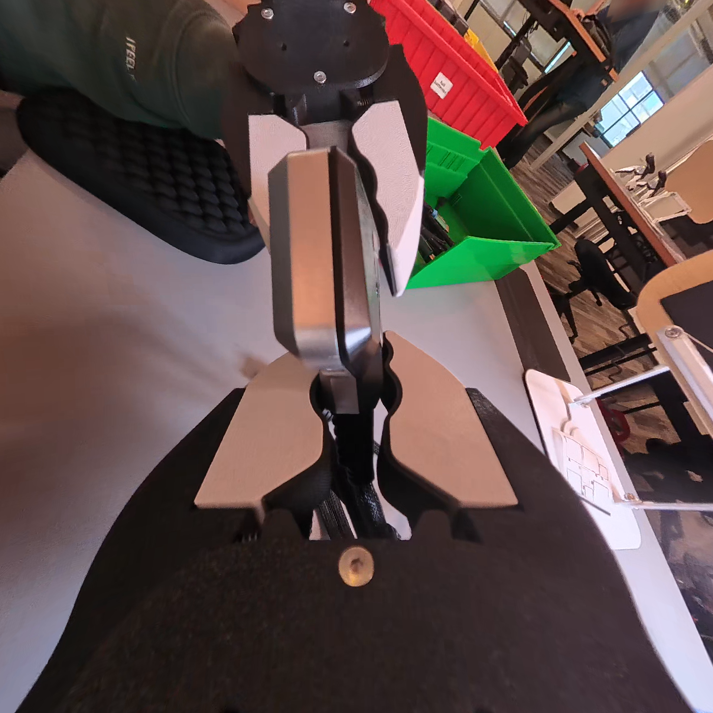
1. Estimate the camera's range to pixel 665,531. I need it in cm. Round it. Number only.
186
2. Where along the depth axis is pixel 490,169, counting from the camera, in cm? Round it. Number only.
51
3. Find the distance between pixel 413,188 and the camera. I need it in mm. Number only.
141
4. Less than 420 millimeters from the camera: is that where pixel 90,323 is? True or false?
true
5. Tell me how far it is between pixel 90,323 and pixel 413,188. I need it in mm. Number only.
207
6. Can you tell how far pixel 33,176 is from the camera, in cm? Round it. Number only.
21
